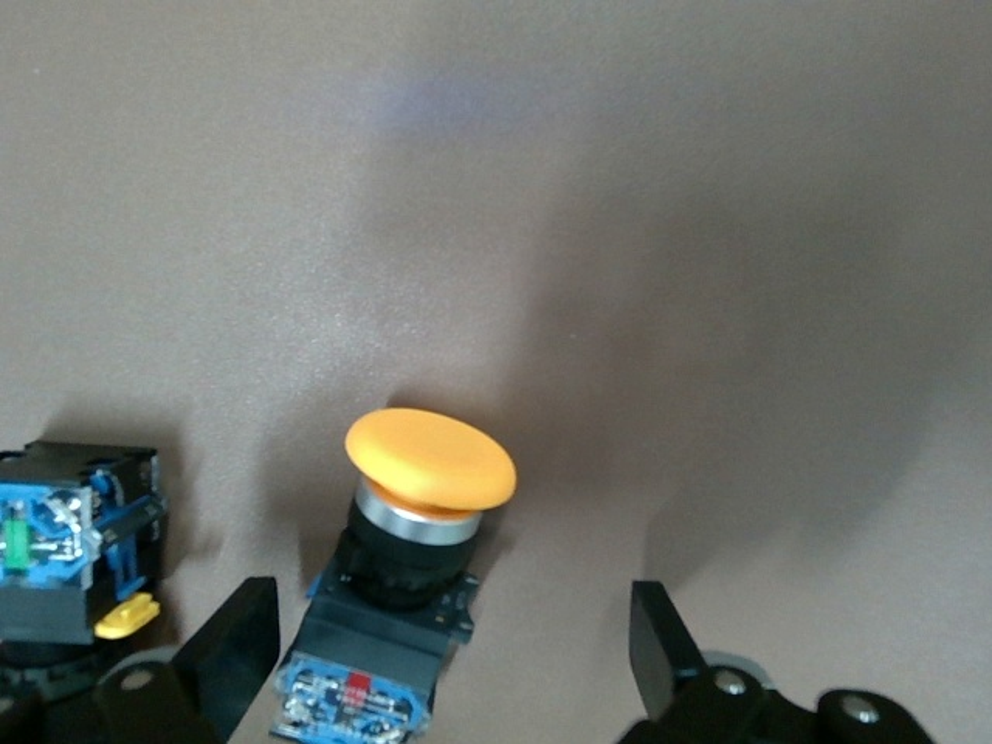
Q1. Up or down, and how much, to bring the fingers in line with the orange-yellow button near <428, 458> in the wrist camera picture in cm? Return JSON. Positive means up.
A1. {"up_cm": 4.7}

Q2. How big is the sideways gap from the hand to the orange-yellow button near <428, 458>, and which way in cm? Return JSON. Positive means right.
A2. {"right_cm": -0.4}

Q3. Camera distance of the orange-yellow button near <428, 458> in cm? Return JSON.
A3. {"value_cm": 12.5}

